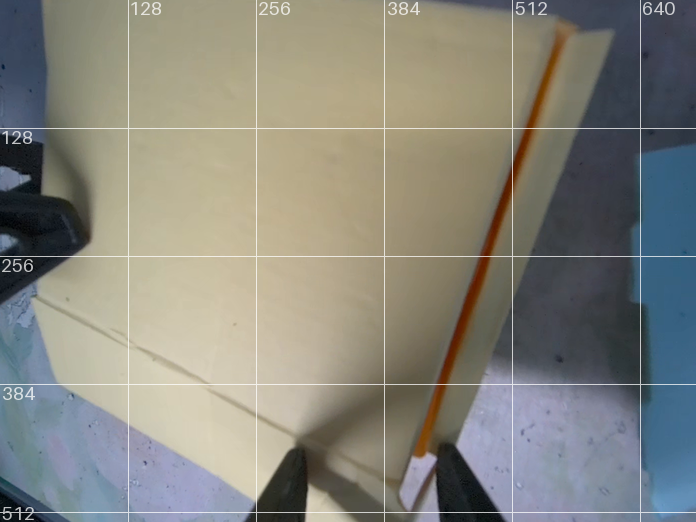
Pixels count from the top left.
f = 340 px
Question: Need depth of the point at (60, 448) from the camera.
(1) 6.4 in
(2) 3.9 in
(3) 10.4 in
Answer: 3

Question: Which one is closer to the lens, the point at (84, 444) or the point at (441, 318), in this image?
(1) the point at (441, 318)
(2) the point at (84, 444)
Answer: 1

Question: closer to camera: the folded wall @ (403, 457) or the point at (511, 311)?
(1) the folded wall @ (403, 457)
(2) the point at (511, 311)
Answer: 1

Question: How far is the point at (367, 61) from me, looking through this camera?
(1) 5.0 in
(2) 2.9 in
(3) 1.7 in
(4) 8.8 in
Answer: 2

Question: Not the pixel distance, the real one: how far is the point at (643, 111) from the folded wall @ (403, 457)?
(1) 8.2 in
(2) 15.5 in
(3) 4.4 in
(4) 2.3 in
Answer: 3

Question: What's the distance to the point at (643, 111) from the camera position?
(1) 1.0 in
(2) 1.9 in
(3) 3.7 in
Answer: 3

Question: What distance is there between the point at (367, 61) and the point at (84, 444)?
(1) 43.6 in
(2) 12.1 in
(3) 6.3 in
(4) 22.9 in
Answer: 2

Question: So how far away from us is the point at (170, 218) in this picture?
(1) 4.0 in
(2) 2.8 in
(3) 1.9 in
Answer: 1

